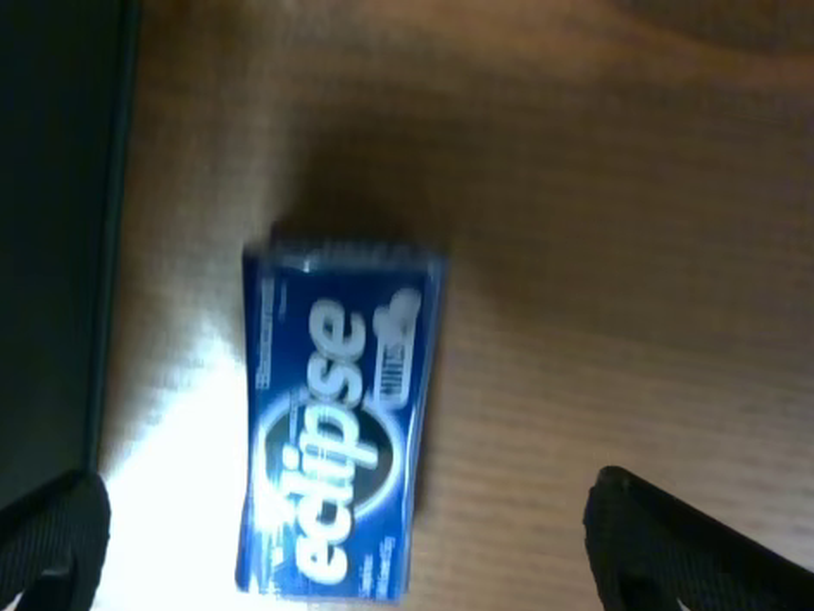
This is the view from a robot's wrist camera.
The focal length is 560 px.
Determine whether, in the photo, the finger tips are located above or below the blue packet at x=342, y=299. below
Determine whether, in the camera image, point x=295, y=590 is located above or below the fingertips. below
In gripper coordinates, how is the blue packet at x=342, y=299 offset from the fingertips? 0.0 inches right / 1.2 inches up / 0.9 inches forward
